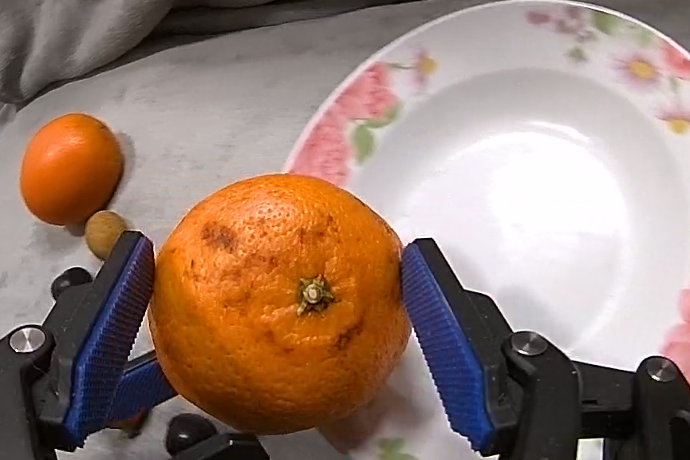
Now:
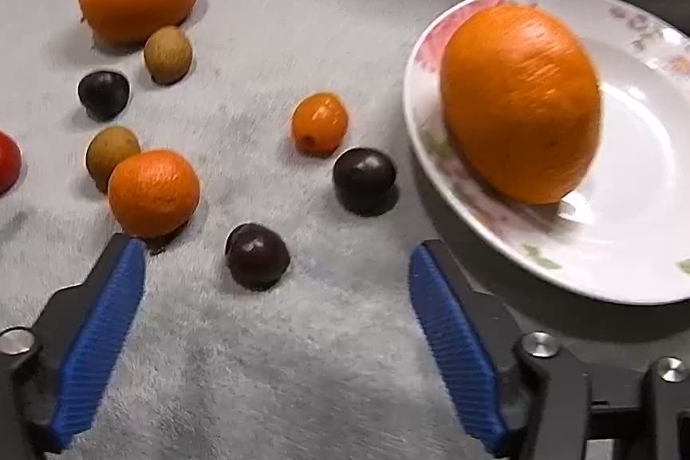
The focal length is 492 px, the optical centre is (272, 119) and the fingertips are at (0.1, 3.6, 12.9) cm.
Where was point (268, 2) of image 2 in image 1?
[181, 129]
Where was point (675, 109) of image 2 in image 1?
[639, 144]
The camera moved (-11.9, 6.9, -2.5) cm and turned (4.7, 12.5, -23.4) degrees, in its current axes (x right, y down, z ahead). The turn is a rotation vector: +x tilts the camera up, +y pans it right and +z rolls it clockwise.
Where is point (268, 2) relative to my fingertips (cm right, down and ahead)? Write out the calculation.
Same point in image 1: (181, 129)
Lens distortion: small
Without the rotation = (181, 129) rotated by (-4.7, -12.5, 23.4) degrees = (62, 108)
Parallax in x = 62 − 268 = -206 px
Pixels from centre = 62 − 272 = -210 px
Depth = (focal length × move right − pixels from centre × move ahead) ÷ parallax = (492 × (-11.9) − (-210) × (-2.5)) ÷ (-206) = (-5854.8 − 525) ÷ (-206) = -6379.8 ÷ (-206) = 31.0 cm
Right of the camera = (x − centre x) × depth ÷ focal length = (268 − 272) × 31.0 ÷ 492 = -0.3 cm
Down from the camera = (y − centre y) × depth ÷ focal length = (2 − 119) × 31.0 ÷ 492 = -7.4 cm
Offset = (right, down, depth) − fingertips = (-0.3, -7.4, 31.0) − (0.1, 3.6, 12.9) = (-0.4, -11.0, 18.1) cm
Is that point where the fingertips would close? no
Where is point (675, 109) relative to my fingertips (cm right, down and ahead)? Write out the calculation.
Same point in image 1: (639, 144)
Lens distortion: too large to triangulate
Estimated depth ≈ 18.3 cm
Right of the camera ≈ 19.9 cm
Down from the camera ≈ -0.5 cm
Offset = (right, down, depth) − fingertips = (19.9, -0.5, 18.3) − (0.1, 3.6, 12.9) = (19.8, -4.1, 5.4) cm
Is that point where the fingertips would close? no
